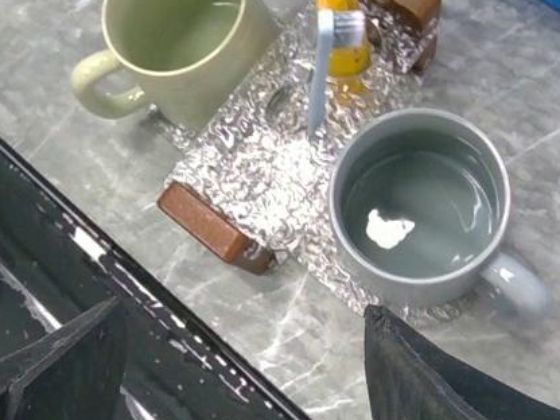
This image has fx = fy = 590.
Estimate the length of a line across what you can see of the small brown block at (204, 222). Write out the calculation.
True size ~ 8.3 cm
Edges: (163, 191), (266, 270)
Size in pixels = sqrt((266 - 163)**2 + (270 - 191)**2) = 130 px
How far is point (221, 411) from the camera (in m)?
0.388
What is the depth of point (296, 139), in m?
0.336
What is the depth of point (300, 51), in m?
0.342
